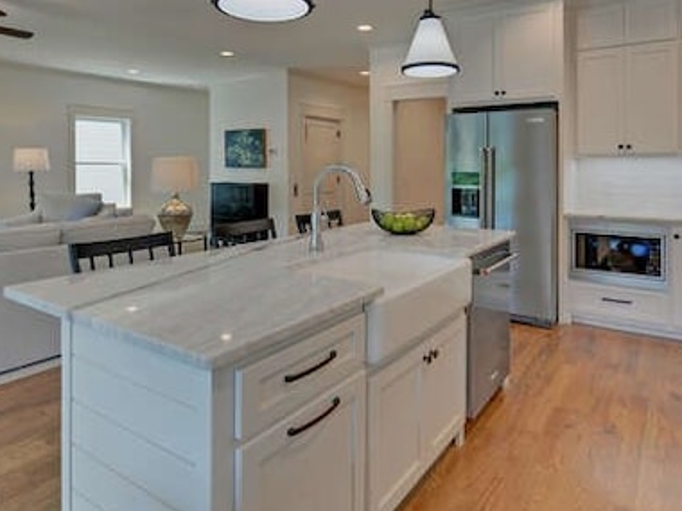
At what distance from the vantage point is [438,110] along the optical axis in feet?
21.5

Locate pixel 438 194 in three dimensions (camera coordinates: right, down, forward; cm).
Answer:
(127, -80, 671)

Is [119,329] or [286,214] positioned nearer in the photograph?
[119,329]

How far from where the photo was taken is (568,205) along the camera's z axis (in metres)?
4.26

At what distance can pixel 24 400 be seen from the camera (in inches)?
118

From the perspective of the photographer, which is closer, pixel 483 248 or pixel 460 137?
pixel 483 248

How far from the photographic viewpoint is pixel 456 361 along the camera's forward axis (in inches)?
92.4

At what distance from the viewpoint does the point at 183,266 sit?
2078mm

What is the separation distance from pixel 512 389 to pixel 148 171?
6950 mm

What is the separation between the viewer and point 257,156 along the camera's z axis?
713cm

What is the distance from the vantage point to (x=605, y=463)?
7.69ft

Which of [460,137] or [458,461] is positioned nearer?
[458,461]

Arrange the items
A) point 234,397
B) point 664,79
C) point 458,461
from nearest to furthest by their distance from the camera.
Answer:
point 234,397 < point 458,461 < point 664,79

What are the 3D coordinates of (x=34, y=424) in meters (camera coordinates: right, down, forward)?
(-1.51, 0.82, 2.74)

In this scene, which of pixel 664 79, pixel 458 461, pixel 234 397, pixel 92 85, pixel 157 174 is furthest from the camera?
pixel 92 85

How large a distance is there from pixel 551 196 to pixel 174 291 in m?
3.25

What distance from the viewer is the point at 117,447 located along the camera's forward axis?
142cm

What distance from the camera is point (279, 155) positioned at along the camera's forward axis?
6.99 metres

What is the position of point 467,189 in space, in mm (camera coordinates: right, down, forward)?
(1078, -571, 4396)

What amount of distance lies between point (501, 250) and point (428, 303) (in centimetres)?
113

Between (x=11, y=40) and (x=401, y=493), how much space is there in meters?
5.99

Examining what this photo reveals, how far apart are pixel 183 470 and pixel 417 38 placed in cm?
231

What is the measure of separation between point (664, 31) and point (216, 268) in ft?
12.4
